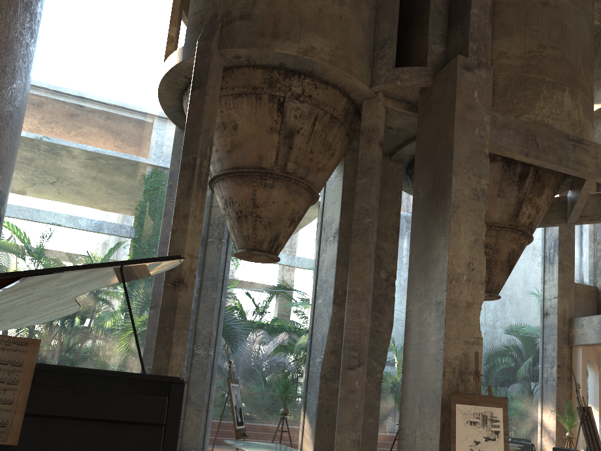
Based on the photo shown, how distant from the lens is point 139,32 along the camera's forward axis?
27.6 m

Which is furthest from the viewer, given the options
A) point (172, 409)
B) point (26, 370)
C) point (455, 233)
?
point (455, 233)

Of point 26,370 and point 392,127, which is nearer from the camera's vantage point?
point 26,370

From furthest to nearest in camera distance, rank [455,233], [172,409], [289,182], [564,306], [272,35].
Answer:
1. [564,306]
2. [289,182]
3. [272,35]
4. [455,233]
5. [172,409]

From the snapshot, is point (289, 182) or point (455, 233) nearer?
point (455, 233)

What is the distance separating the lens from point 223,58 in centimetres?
925

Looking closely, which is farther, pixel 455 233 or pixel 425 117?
pixel 425 117

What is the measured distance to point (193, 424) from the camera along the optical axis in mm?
11435

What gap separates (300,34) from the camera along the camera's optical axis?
9102 mm

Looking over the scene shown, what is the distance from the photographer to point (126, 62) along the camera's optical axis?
27063 mm

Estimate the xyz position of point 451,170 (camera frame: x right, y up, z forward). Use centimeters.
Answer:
(215, 78, 832)

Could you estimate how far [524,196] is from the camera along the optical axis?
36.1 ft

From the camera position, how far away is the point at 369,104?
9943 millimetres

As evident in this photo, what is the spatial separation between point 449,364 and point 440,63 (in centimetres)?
483

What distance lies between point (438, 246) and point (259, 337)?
37.1 metres

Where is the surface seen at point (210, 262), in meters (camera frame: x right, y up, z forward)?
(-1.96, -0.81, 12.48)

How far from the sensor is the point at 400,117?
1070 cm

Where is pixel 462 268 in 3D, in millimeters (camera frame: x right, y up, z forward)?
(2245, -603, 7924)

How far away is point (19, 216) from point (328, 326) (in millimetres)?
37323

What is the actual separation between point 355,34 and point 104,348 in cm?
3698

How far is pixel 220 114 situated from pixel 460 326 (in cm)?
513

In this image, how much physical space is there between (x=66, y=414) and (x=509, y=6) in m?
11.7

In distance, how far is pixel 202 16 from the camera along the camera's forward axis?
949 centimetres
